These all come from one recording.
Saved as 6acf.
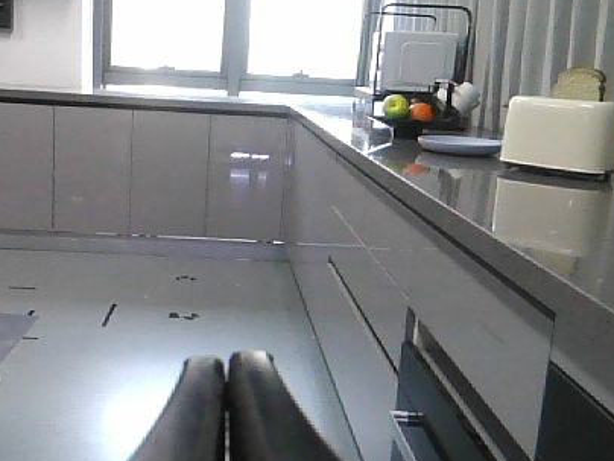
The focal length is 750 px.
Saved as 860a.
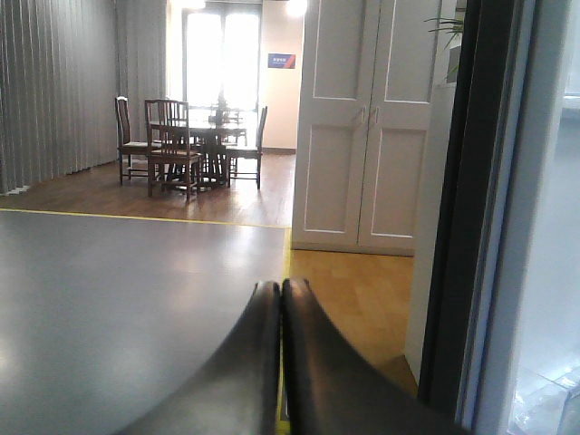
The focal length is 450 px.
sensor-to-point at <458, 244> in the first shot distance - 98 cm
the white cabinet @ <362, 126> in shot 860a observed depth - 322 cm
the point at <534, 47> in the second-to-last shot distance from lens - 255 cm
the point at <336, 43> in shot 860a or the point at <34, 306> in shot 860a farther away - the point at <336, 43> in shot 860a
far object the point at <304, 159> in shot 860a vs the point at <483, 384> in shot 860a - the point at <304, 159> in shot 860a
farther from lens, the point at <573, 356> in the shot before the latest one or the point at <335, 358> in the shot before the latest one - the point at <335, 358> in the shot before the latest one
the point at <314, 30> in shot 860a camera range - 313 cm
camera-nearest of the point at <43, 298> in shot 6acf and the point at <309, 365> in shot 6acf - the point at <309, 365> in shot 6acf
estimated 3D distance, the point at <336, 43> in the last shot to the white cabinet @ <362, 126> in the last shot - 60 cm
